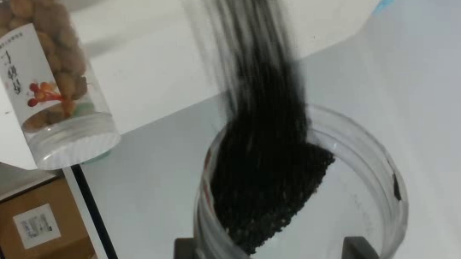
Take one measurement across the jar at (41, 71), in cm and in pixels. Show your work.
Physical size ≈ 6.0 cm
Opposite edges: (5, 87), (83, 54)
Size in pixels = √((83 - 5)² + (87 - 54)²) = 85 px
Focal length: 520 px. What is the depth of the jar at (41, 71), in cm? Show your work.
Depth = focal length × physical size / size in pixels = 520 × 6.0 / 85 = 36.7 cm
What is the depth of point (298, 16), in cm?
66.2
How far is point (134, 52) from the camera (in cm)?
55.7
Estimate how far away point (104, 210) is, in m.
1.033
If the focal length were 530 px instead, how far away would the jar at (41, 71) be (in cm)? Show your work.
Depth = focal length × physical size / size in pixels = 530 × 6.0 / 85 = 37.4 cm
